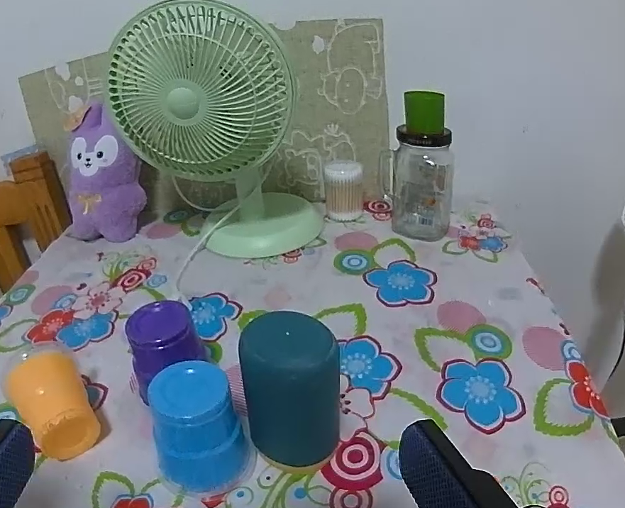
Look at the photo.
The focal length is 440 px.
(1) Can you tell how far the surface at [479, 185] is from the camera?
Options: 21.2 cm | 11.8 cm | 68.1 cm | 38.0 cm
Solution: 68.1 cm
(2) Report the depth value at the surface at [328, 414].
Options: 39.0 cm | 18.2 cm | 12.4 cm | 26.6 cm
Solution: 26.6 cm
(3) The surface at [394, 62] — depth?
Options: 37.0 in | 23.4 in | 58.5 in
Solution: 23.4 in
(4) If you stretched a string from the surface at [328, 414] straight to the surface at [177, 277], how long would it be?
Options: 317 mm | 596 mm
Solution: 317 mm
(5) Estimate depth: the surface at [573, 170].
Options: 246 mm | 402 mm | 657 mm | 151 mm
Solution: 657 mm
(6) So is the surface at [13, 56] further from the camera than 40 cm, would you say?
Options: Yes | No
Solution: Yes
